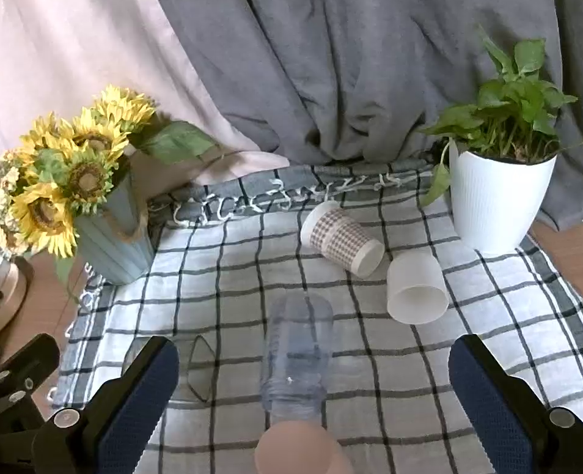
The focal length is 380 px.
Query: From where the camera sits, does the patterned paper cup seen at (341, 238) lie nearer than the white cup seen at (416, 287)?
Result: No.
Query: Using depth, how far is the white potted plant seen at (500, 183) from the patterned paper cup seen at (341, 238)? Roughly is fine.
Result: 8 inches.
Query: Which has the larger depth value, the white potted plant seen at (500, 183) or the pink cup seen at (304, 468)?
Result: The white potted plant.
Query: pixel (355, 470) vs pixel (85, 25), which is further away
Result: Pixel (85, 25).
Query: Next, the distance between the pink cup seen at (304, 468) and the white cup seen at (416, 287). Roughly is fine.
Result: 9 inches.
Query: how far away is pixel (355, 470) from pixel (375, 278)
Roughly is fine.
Result: 10 inches.
Query: What's the depth of pixel (528, 449) in this frame? Roughly is fine.
Result: 2 inches.
Query: What's the camera depth reading for pixel (521, 294)? Roughly is fine.
Result: 16 inches.
